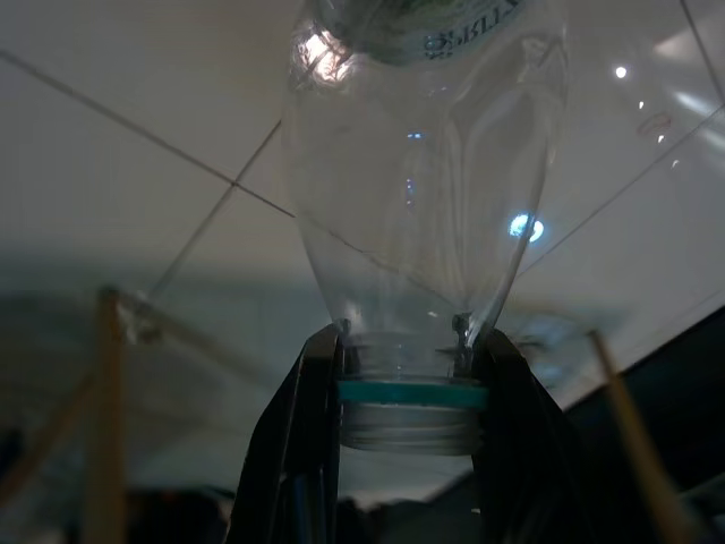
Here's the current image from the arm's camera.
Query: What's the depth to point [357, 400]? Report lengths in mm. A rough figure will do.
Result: Measured from the camera, point [357, 400] is 80mm away.
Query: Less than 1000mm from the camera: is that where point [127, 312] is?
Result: yep
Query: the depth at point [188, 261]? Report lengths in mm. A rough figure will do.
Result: The camera sees point [188, 261] at a depth of 810mm.
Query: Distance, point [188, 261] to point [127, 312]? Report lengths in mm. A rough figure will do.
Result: Point [127, 312] lies at a distance from point [188, 261] of about 178mm.
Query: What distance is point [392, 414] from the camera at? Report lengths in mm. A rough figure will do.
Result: From the lens, point [392, 414] is about 82mm away.
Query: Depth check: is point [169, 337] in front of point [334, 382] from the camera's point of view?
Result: nope
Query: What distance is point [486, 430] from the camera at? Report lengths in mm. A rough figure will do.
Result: From the lens, point [486, 430] is about 84mm away.
